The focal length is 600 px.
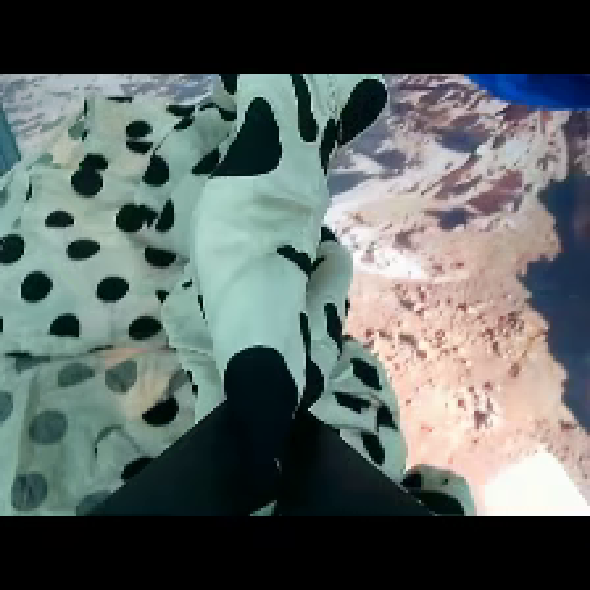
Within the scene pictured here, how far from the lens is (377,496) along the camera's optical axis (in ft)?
0.48

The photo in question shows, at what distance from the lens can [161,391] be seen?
46.7 cm

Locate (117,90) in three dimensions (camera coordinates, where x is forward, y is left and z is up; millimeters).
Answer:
(644, 148, 251)

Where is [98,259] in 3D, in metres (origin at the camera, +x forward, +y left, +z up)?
(0.528, 0.137, 0.059)

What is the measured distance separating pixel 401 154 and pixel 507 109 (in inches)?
4.42

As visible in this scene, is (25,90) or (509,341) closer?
(509,341)

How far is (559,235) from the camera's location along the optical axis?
1.656ft

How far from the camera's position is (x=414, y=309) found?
0.49 meters

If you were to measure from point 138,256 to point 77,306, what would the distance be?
0.07 meters

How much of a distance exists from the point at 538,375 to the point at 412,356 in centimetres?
9.2

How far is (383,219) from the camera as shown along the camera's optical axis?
20.84 inches

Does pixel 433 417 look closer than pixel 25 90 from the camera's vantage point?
Yes

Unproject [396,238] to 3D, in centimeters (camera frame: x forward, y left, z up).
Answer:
(51.9, -12.0, 7.6)

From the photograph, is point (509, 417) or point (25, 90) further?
point (25, 90)

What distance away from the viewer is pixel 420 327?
18.84 inches

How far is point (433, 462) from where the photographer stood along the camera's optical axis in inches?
16.88

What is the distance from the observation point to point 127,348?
0.49 m

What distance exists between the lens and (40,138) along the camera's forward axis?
0.62 metres

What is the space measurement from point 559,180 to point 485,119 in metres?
0.09

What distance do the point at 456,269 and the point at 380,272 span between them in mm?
62

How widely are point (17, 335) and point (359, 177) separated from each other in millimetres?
330
